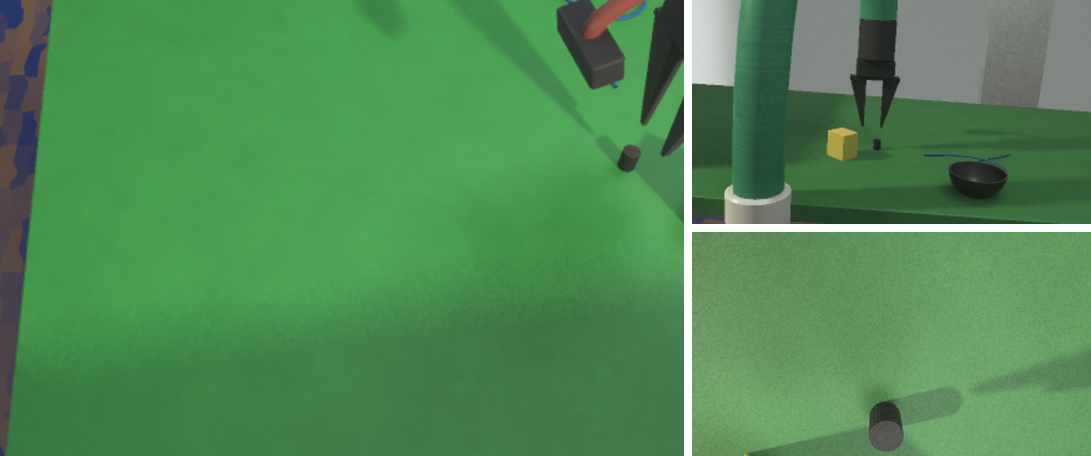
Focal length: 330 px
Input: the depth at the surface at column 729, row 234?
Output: roughly 13.9 centimeters
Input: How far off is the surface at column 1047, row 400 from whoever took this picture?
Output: roughly 16.6 centimeters
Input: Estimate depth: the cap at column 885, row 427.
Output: roughly 14.4 centimeters
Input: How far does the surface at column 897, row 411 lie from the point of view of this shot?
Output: roughly 15.9 centimeters
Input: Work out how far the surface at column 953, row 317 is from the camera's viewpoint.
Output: roughly 15.3 centimeters
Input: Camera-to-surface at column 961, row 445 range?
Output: roughly 17.0 centimeters
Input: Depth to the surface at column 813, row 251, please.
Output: roughly 14.2 centimeters
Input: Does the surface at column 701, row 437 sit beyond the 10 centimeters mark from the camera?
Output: yes
